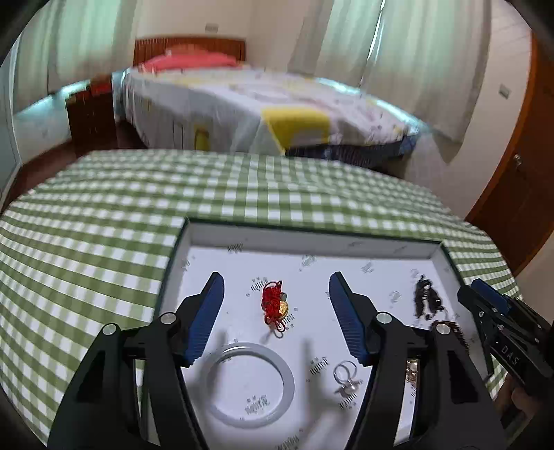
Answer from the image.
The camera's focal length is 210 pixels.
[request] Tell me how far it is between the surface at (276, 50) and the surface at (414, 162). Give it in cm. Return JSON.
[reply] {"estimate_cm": 182}
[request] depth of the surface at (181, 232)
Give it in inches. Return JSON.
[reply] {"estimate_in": 7}
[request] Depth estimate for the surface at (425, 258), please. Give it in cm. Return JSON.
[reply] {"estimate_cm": 25}
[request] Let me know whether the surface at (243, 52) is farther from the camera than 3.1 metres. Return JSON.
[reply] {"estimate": false}
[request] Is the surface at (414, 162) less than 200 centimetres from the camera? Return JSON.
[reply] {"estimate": true}
